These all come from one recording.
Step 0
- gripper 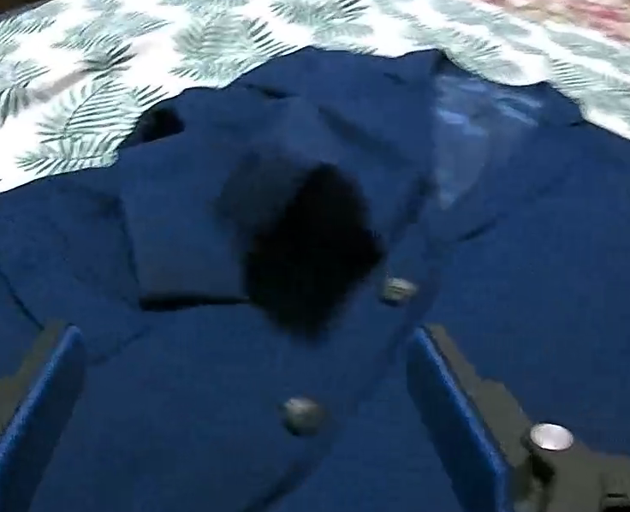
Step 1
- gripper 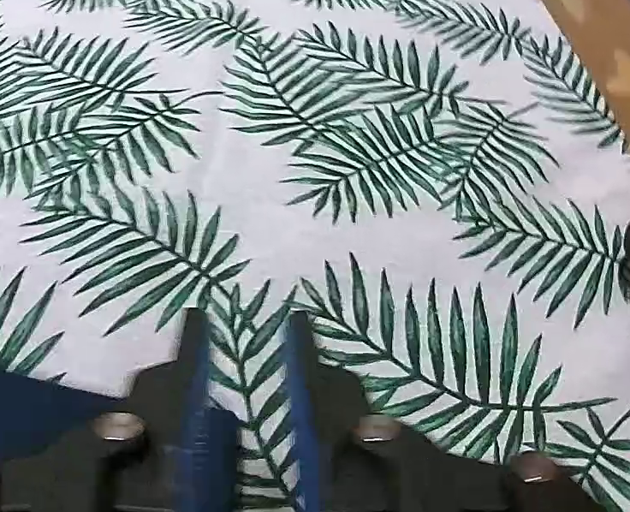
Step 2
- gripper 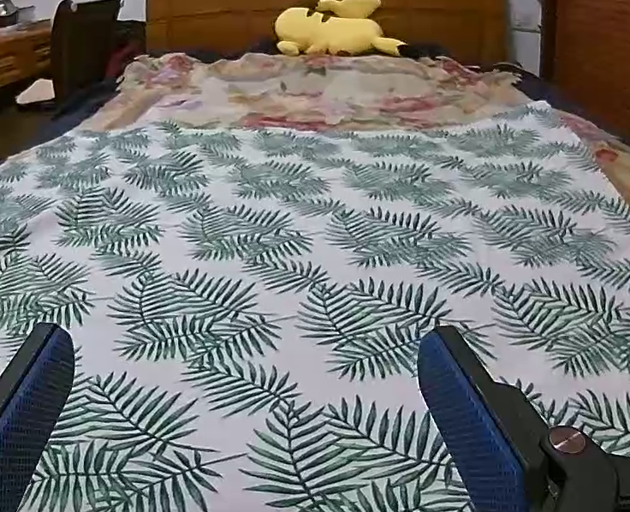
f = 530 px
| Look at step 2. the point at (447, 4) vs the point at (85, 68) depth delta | 11 in |
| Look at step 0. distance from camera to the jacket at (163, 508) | 6 in |
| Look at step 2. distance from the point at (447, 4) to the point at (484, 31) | 7 in |
